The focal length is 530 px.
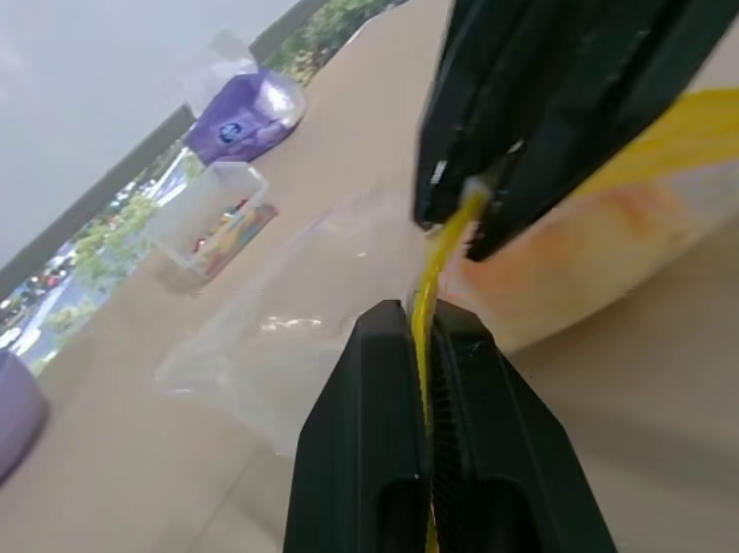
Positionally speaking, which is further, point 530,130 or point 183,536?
point 183,536

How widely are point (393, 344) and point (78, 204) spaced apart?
2.097ft

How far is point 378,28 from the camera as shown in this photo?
0.648m

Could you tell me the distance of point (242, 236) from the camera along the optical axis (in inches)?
15.70

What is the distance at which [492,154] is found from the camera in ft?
0.264

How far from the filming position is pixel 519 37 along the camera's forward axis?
0.073m

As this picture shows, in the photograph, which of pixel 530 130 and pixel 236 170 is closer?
pixel 530 130

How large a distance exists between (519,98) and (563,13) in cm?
1.3

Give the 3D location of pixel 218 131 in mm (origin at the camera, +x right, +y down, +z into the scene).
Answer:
(-148, -141, 509)

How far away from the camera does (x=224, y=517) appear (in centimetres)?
19.7

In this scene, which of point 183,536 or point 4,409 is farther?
point 4,409

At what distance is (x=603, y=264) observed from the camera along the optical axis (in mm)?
150

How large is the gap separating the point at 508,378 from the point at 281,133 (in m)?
0.498

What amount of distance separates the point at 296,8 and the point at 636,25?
2.501ft

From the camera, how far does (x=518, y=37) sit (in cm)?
7.3

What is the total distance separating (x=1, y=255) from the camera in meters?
0.575

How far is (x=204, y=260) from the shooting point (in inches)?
15.98

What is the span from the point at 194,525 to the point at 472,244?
181 mm

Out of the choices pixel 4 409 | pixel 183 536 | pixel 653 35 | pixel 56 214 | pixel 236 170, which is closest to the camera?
pixel 653 35

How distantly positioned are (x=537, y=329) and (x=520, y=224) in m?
0.086

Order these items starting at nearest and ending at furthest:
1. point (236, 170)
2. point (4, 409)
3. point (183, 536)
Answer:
1. point (183, 536)
2. point (4, 409)
3. point (236, 170)

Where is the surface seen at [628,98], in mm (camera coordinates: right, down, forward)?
(33, -22, 66)

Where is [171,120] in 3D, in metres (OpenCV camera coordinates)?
(-0.246, -0.195, 0.646)
